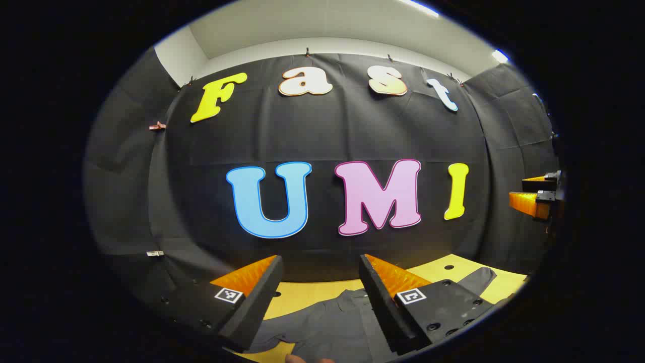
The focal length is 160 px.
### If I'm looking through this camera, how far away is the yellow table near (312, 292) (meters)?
0.553

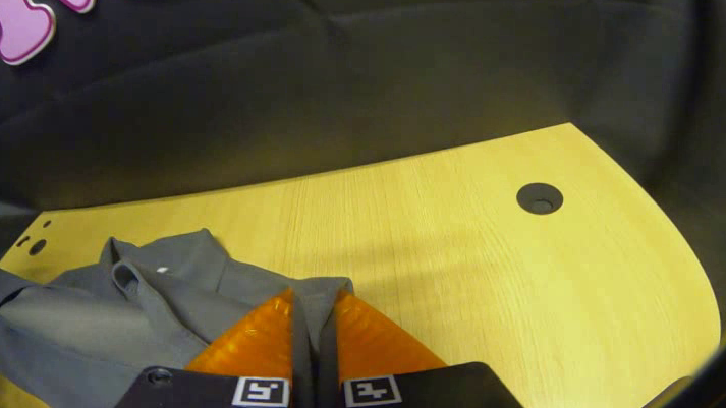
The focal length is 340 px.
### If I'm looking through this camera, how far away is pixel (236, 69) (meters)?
0.272

